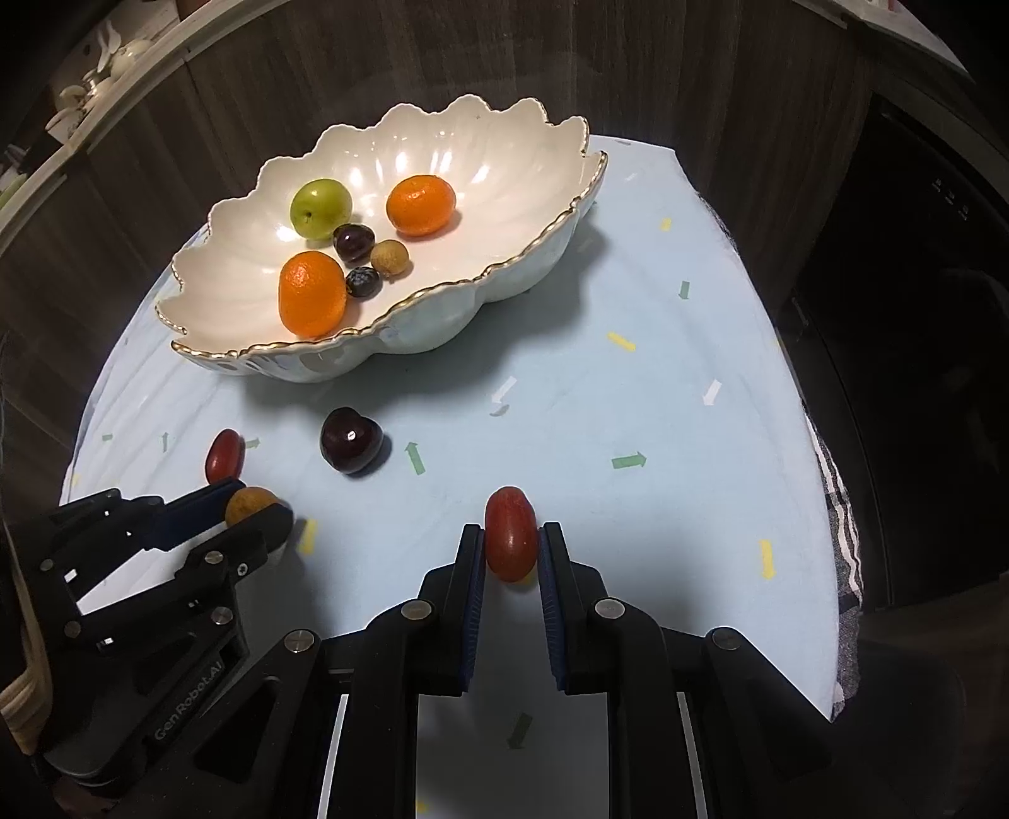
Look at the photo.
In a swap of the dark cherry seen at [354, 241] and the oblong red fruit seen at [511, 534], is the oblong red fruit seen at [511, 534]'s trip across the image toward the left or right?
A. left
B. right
A
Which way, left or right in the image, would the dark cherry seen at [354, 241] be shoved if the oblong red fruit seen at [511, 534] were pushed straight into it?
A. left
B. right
A
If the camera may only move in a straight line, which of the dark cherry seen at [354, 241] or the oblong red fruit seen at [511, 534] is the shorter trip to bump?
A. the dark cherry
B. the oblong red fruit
B
